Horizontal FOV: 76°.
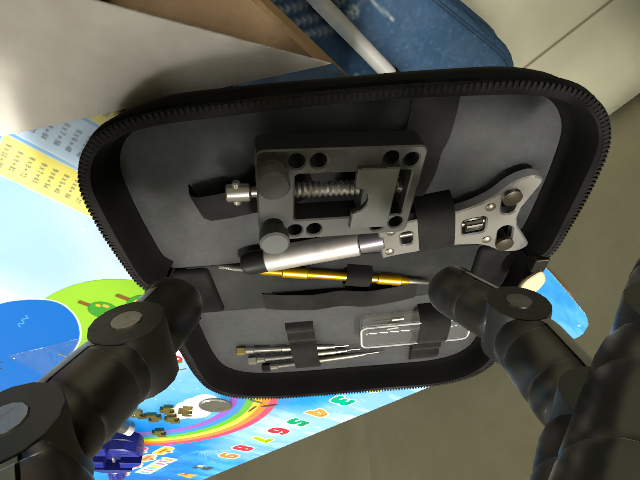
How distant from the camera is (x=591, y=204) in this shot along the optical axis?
0.554 m

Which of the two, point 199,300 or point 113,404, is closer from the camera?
point 113,404

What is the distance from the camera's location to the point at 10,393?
0.087 m

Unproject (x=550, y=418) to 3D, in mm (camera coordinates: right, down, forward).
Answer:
(48, 37, 86)

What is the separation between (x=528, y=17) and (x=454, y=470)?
23.02 inches

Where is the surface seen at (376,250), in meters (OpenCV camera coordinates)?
(0.030, 0.006, 0.216)

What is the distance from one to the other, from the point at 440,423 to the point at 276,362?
1.355 ft

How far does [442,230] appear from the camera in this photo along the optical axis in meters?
0.192

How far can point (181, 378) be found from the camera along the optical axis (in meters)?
0.324

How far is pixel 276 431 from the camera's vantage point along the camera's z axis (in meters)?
0.425

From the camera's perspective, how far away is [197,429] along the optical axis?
408mm

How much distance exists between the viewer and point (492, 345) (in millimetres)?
112

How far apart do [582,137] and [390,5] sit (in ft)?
0.948

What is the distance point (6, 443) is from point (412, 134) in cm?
14.4

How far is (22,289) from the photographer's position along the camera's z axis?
0.761ft

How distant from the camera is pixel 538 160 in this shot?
0.583ft

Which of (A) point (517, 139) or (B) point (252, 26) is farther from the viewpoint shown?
(A) point (517, 139)

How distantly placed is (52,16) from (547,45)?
0.552 m

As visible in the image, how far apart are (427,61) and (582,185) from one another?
30.2 centimetres

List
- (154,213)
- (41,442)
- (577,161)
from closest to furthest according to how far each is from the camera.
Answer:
(41,442), (577,161), (154,213)

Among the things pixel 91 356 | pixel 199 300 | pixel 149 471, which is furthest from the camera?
pixel 149 471

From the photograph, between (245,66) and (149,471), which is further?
(149,471)

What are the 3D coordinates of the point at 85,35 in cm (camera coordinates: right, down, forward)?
(-7.7, -6.7, 13.5)
